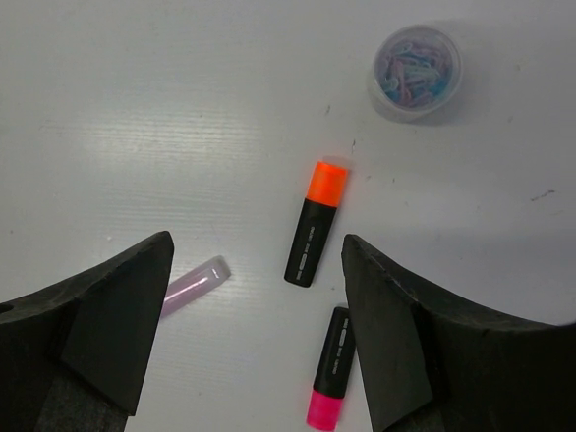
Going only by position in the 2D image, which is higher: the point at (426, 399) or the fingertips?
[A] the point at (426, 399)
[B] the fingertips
B

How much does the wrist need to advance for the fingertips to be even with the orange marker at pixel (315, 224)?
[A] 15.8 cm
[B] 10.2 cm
B

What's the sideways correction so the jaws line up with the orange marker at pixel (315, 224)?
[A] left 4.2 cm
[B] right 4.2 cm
B

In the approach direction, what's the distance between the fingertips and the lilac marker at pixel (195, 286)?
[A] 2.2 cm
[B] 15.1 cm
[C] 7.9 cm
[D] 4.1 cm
C

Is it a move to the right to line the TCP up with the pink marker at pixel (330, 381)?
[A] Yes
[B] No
A

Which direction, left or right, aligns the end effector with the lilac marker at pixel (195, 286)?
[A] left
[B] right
A

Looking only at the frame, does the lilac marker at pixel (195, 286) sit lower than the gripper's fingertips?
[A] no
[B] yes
B

